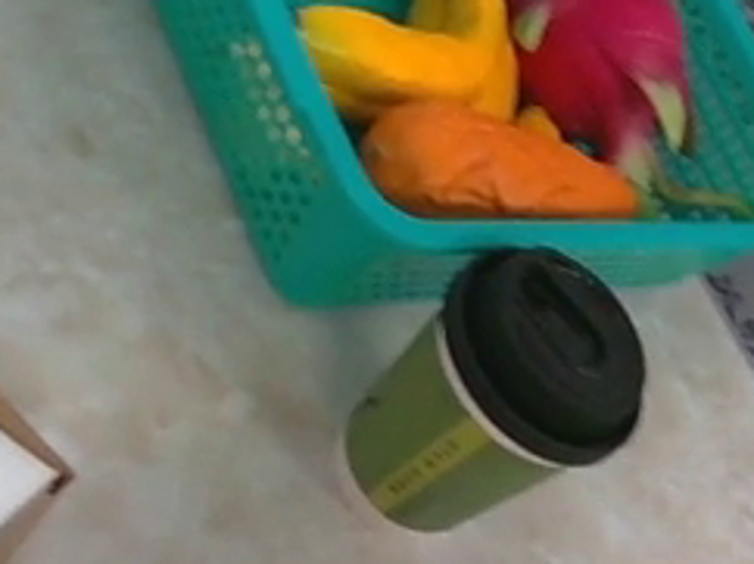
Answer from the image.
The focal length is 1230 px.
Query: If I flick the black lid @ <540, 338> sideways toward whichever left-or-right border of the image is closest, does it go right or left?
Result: Right.
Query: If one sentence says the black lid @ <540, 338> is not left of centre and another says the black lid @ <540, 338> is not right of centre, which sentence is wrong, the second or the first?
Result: The second.
